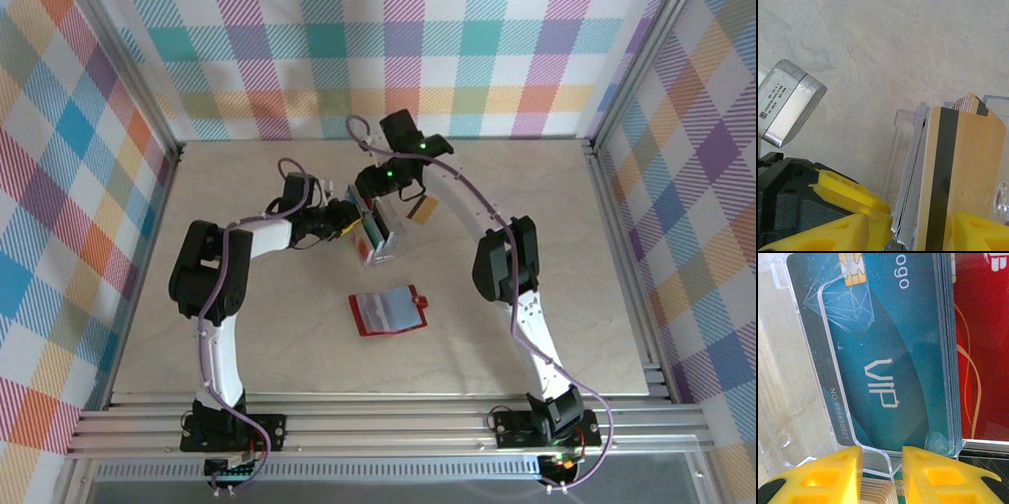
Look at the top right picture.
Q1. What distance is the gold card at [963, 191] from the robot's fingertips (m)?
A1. Around 0.029 m, I'd say.

